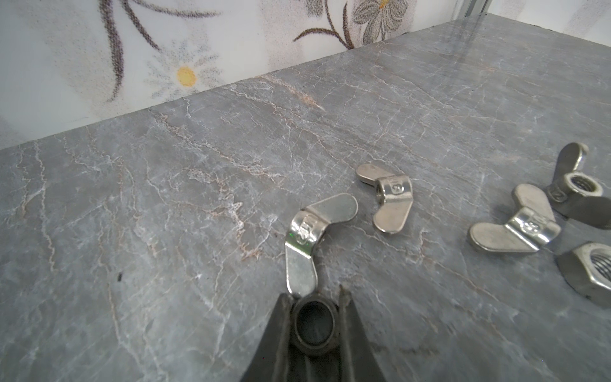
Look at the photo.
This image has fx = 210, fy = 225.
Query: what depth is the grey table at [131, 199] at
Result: 5.6 in or so.
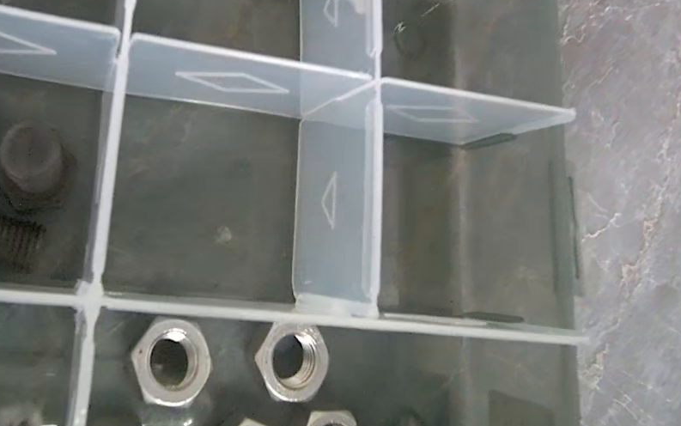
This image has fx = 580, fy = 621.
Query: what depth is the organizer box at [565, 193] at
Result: 8.2 in or so.
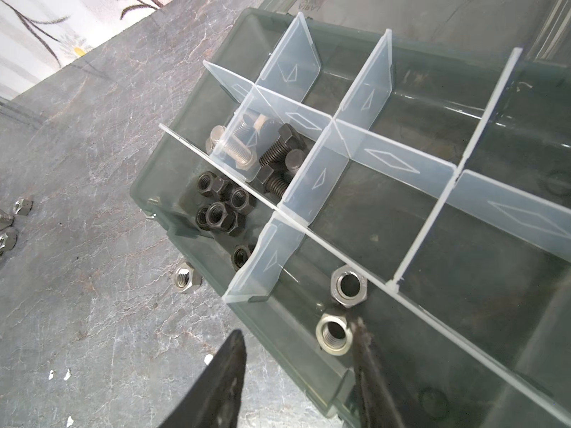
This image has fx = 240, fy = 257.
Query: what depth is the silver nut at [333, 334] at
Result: 5.6 in or so.
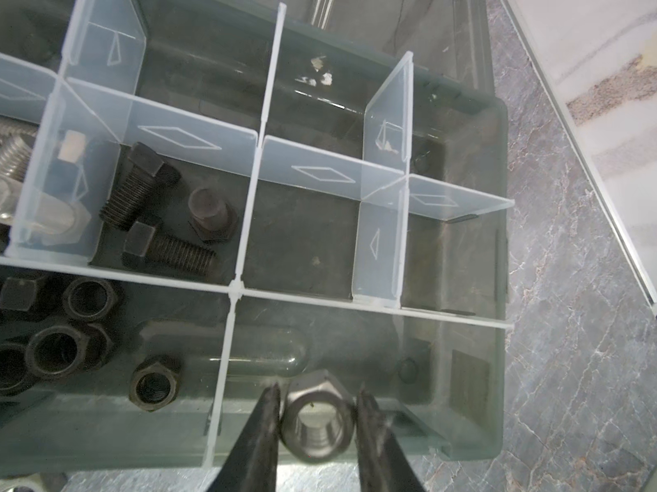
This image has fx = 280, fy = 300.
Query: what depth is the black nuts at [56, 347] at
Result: 4.6 in or so.
